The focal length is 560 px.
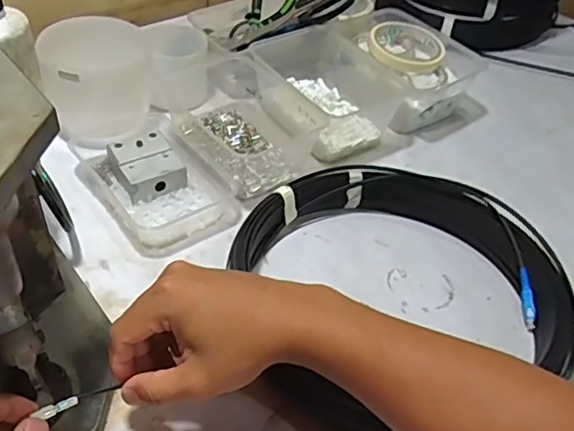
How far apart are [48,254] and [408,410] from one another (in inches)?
11.44

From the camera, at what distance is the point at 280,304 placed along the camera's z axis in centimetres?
34.5

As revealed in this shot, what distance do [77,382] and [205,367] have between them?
5.10 inches

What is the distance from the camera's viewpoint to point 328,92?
722 millimetres

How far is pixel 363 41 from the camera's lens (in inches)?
29.02

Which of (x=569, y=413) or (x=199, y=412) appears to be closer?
(x=569, y=413)

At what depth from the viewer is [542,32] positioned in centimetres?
86.6

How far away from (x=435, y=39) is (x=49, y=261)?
1.752 feet

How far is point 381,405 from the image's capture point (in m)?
0.337

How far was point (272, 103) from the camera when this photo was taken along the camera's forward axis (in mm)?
685

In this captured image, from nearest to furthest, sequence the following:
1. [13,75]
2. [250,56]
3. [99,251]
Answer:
[13,75] → [99,251] → [250,56]

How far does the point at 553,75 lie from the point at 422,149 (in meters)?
0.272

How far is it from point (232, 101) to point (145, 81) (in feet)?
0.364

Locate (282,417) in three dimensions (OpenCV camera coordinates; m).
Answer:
(-0.004, 0.152, 0.410)

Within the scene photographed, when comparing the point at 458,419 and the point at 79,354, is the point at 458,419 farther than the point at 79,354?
No

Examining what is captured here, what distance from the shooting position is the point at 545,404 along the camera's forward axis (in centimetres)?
31.9

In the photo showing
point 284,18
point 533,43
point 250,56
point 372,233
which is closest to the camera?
point 372,233

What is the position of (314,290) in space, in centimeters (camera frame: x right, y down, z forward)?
(1.7, 5.0, 37.0)

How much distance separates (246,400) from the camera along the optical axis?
0.416m

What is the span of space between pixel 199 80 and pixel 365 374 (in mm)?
486

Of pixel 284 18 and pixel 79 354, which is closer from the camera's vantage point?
pixel 79 354

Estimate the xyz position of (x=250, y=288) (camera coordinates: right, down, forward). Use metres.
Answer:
(-0.024, 0.047, 0.351)

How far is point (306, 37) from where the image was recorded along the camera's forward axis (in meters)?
0.754
